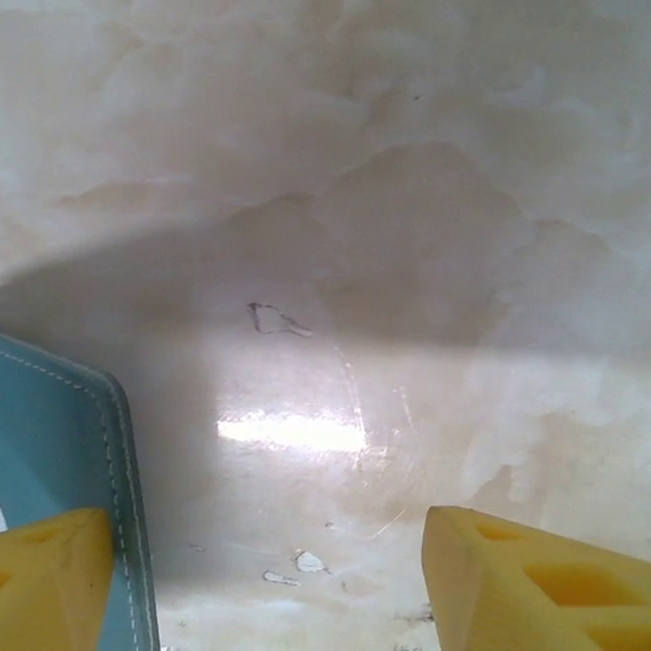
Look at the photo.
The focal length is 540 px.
### With 20 millimetres more along my pointing direction, would I still be short of the teal card holder seen at (54,422)? Write 1 for yes and 0 for no.
1

### For the teal card holder seen at (54,422), what's the left/right correction for the gripper?
left by 48 millimetres

